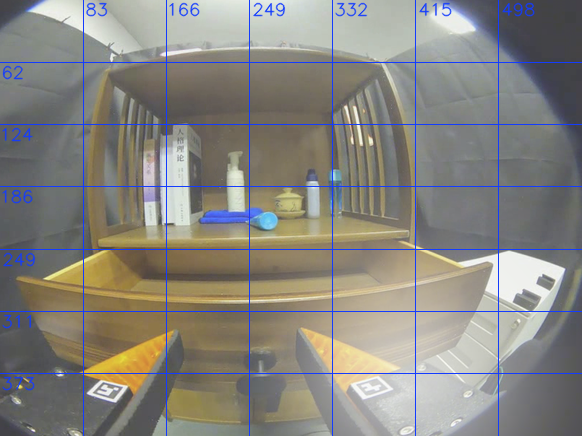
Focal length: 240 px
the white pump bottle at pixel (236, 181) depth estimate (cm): 56.0
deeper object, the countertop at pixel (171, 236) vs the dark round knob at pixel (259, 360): countertop
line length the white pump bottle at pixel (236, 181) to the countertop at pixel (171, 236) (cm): 26.0
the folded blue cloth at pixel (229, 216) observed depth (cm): 52.4
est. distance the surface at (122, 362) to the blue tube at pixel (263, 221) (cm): 32.8
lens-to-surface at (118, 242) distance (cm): 30.0
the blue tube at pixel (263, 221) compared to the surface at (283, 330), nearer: surface at (283, 330)
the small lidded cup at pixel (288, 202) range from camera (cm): 57.5
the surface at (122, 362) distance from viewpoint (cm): 7.3
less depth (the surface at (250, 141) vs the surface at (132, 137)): surface at (132, 137)
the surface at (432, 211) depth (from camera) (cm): 103.3
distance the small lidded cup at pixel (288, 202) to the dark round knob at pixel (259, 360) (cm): 45.4
